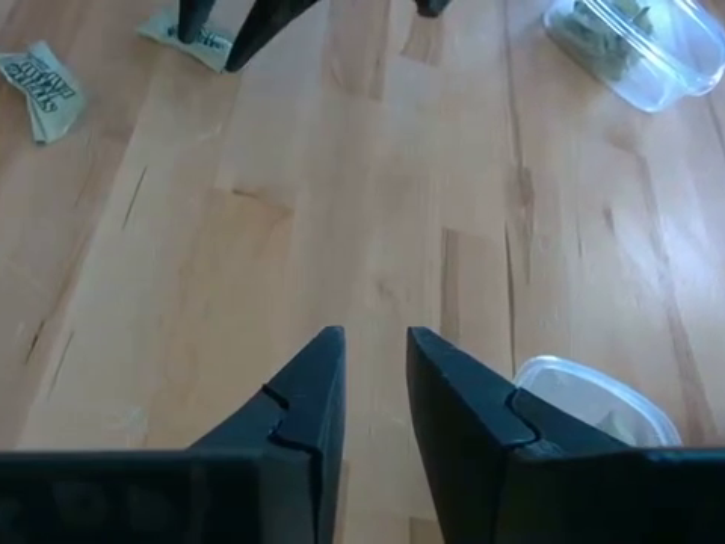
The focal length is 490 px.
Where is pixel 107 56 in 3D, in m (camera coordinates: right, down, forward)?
(-0.138, -0.117, 0.259)

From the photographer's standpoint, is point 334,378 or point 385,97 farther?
point 385,97

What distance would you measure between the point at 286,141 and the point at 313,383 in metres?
0.22

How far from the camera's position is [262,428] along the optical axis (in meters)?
0.06

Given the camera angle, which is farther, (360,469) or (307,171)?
(307,171)

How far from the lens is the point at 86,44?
25.7 centimetres

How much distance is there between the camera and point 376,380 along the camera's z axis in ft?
0.79

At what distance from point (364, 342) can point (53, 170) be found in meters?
0.17

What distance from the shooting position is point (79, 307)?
0.21 meters

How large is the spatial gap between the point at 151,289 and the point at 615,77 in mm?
383

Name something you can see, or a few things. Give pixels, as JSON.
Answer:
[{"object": "small clear cup", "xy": [585, 396]}, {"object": "wider clear bin", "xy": [638, 44]}]

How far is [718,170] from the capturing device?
1.354 ft

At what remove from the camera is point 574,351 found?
29.0cm

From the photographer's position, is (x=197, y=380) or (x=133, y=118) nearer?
(x=197, y=380)

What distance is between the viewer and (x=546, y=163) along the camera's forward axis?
34.5 centimetres

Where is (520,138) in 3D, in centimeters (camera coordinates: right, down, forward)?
(10.9, -9.3, 34.6)

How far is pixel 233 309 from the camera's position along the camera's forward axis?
0.23 meters

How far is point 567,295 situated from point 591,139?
0.14 m
